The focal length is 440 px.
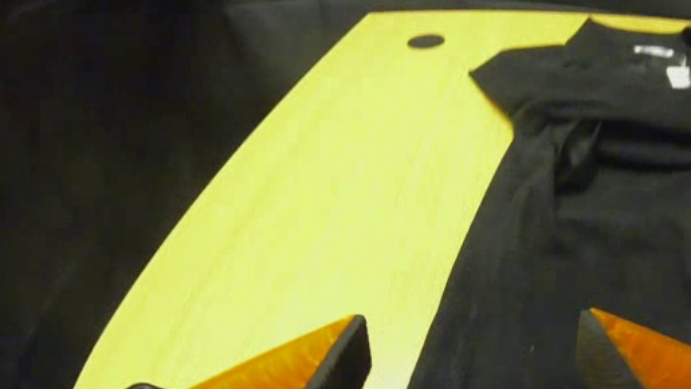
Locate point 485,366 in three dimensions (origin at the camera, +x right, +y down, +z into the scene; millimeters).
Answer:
(63, 101, 191)

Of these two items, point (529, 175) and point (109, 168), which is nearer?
point (529, 175)

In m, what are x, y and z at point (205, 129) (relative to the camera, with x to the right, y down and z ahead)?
(-0.320, -0.151, 0.913)

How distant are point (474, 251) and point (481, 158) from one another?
0.354 feet

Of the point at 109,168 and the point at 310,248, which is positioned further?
the point at 109,168

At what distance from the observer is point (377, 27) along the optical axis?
0.606 metres

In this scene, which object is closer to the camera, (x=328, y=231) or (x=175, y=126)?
(x=328, y=231)

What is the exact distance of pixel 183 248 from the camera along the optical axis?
1.047ft

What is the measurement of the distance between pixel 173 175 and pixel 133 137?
0.489 feet

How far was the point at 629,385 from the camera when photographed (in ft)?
0.256

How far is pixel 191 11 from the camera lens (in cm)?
77.9

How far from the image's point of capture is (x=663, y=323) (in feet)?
0.538

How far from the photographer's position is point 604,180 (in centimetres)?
25.6

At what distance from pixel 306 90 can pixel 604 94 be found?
32.8 cm

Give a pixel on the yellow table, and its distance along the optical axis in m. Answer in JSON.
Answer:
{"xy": [309, 211], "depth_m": 0.322}

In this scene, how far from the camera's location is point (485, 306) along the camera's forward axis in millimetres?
217

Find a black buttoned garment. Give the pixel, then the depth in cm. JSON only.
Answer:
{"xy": [686, 224], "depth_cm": 20.2}

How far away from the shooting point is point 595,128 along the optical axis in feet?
0.821

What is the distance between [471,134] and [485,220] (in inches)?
4.66
